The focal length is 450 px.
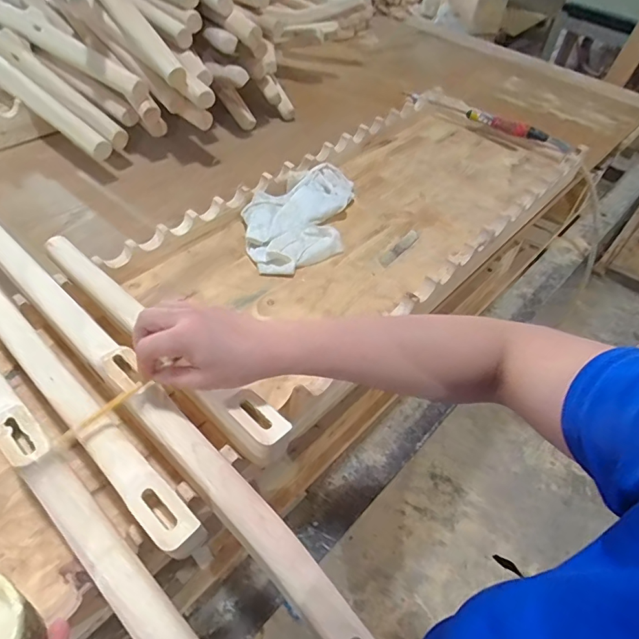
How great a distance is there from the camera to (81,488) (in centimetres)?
37.8

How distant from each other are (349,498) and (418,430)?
0.157 m

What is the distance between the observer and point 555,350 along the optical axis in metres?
0.339

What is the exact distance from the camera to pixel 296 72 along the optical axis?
111.0cm

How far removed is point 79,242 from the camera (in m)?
0.741

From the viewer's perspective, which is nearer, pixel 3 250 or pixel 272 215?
pixel 3 250

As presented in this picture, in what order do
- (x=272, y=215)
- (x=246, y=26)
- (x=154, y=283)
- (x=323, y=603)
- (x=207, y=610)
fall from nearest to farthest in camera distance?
1. (x=323, y=603)
2. (x=207, y=610)
3. (x=154, y=283)
4. (x=272, y=215)
5. (x=246, y=26)

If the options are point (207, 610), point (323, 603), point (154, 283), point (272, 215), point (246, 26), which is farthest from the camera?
point (246, 26)

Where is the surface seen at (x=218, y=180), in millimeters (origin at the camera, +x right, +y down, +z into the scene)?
(-183, -251, 819)

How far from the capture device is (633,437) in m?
0.243

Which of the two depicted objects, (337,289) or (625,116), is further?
(625,116)

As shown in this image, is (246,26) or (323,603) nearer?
(323,603)

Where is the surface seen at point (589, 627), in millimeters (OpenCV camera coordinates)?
(128, 147, 211)

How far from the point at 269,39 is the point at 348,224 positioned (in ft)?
1.663

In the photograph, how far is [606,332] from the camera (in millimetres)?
2091

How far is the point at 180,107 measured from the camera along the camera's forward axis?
2.653ft

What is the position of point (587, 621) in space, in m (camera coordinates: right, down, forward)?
(0.129, 0.145, 0.214)

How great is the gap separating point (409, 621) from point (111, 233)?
3.868 ft

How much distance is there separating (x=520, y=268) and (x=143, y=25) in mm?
865

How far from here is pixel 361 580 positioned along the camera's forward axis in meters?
1.213

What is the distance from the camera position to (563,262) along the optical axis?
1.028 meters

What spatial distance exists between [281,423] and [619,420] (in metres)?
0.253

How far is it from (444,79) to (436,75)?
0.025 meters
